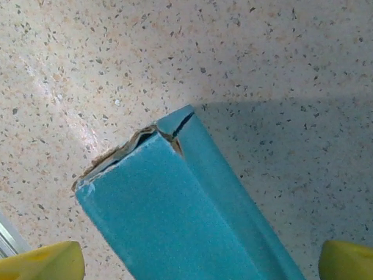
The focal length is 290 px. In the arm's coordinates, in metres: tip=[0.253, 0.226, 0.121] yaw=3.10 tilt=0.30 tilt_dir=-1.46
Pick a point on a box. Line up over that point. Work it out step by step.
Box: pixel (195, 240)
Where the gripper would land: (200, 255)
Error right in the picture ≈ -0.001 m
Error up in the picture ≈ 0.015 m
Picture right, in the arm's axes = (cos(yaw), sin(yaw)) = (cos(3.10), sin(3.10)) = (-0.999, 0.042)
Picture up, in the arm's axes = (-sin(yaw), cos(yaw)) = (-0.042, -0.999)
Move = error right × picture right + error up × picture up = -0.001 × (-0.999, 0.042) + 0.015 × (-0.042, -0.999) = (0.000, -0.015) m
New position = tip + move = (0.253, 0.226) + (0.000, -0.015) = (0.253, 0.211) m
Length of the move = √(0.000² + (-0.015)²) = 0.015 m
Lined up already (within 0.02 m)? 0.015 < 0.02, so yes
